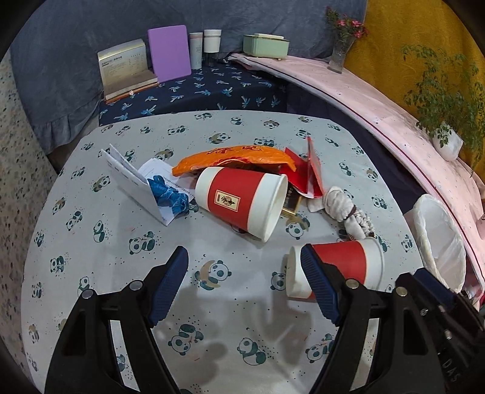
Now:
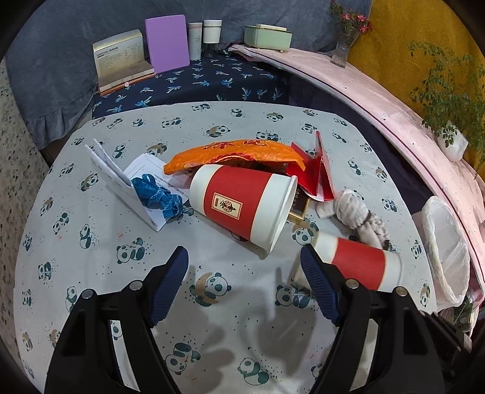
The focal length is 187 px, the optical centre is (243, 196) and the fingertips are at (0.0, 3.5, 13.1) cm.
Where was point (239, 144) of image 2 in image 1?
[238, 149]
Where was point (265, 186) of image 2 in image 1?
[259, 183]
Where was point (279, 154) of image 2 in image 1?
[272, 157]
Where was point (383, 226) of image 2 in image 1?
[368, 220]
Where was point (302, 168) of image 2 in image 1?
[293, 169]
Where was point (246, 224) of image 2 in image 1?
[244, 216]
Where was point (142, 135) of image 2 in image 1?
[149, 141]
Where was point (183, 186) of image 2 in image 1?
[189, 187]
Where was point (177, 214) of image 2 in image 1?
[184, 210]
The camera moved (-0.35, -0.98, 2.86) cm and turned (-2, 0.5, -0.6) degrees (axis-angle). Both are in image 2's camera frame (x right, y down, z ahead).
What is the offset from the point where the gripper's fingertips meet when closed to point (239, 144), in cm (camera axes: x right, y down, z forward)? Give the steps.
In image 1: (238, 149)
Lens distortion: small
Corrected for the turn = (238, 149) rotated by (2, -0.5, 0.6) degrees = (237, 142)
Disparity in x = 237 − 239 = -2 px, too small to triangulate
Depth ≈ 19.4 cm
Right of the camera ≈ -0.3 cm
Down from the camera ≈ -5.5 cm
From the fingertips = (right, down, depth) − fingertips = (-0.3, -5.5, 19.4) − (0.0, 3.5, 13.1) = (-0.3, -9.0, 6.3) cm
Would the fingertips close on that exact spot? no
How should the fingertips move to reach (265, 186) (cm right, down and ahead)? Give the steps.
In image 1: (259, 183)
Lens distortion: small
Corrected for the turn = (259, 183) rotated by (2, -0.5, 0.6) degrees = (258, 177)
Disparity in y = 177 − 186 = -9 px, too small to triangulate
Depth ≈ 14.2 cm
Right of the camera = (x − centre x) × depth ÷ focal length = (265 − 243) × 14.2 ÷ 187 = 1.7 cm
Down from the camera = (y − centre y) × depth ÷ focal length = (186 − 196) × 14.2 ÷ 187 = -0.8 cm
From the fingertips = (right, down, depth) − fingertips = (1.7, -0.8, 14.2) − (0.0, 3.5, 13.1) = (1.7, -4.3, 1.1) cm
Would the fingertips close on that exact spot? no
